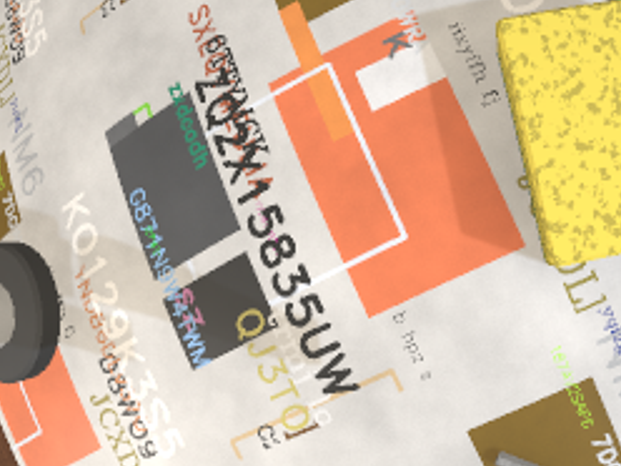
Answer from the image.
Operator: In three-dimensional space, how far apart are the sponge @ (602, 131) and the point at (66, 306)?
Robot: 317 mm
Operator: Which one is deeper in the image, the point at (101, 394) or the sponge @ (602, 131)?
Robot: the point at (101, 394)
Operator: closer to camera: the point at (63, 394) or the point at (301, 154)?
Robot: the point at (301, 154)
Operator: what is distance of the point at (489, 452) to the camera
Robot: 254 mm
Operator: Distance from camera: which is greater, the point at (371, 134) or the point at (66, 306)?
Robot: the point at (66, 306)
